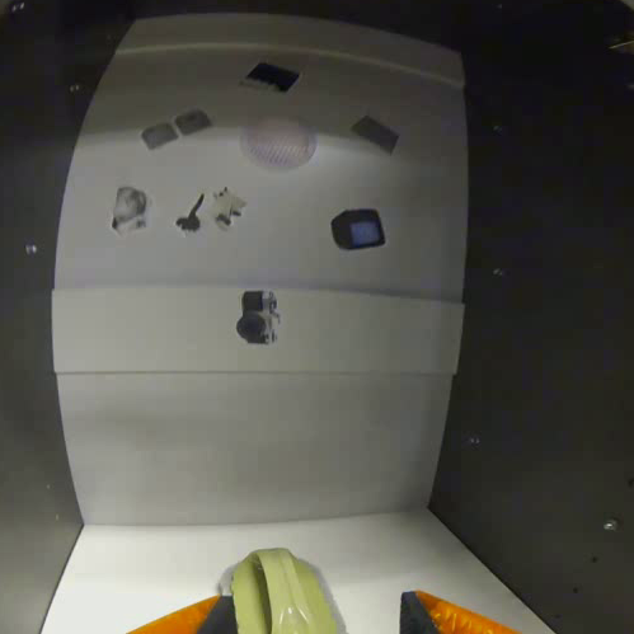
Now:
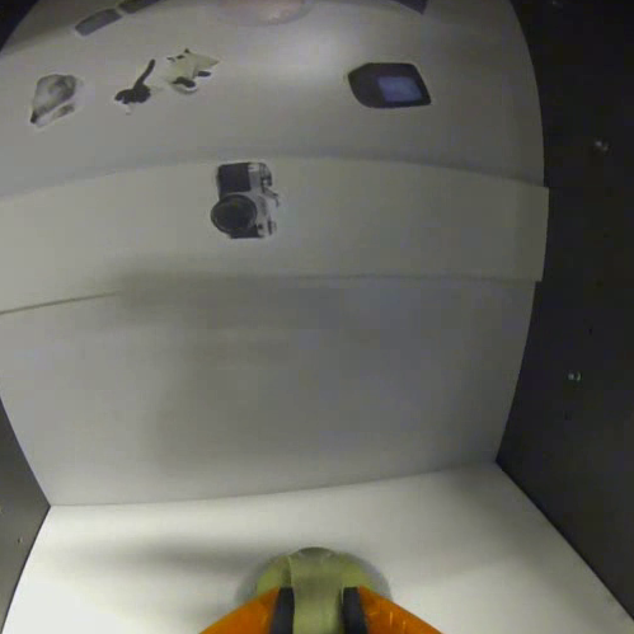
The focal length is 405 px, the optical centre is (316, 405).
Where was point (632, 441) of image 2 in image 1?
[513, 481]
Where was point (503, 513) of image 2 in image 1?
[429, 542]
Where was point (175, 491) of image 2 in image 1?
[184, 517]
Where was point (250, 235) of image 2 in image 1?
[260, 342]
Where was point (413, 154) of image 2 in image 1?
[370, 287]
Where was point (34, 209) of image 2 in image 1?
[111, 300]
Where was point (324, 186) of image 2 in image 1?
[310, 310]
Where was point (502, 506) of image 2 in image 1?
[429, 537]
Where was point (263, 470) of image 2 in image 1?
[251, 505]
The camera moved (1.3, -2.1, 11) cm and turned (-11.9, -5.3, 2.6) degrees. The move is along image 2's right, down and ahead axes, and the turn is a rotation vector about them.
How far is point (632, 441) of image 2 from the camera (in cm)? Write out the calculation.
Match in image 1: (513, 481)
Lens distortion: too large to triangulate
Depth by eye ≈ 16.8 cm
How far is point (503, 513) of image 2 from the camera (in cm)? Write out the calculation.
Match in image 1: (429, 542)
Lens distortion: too large to triangulate
Depth by eye ≈ 25.7 cm
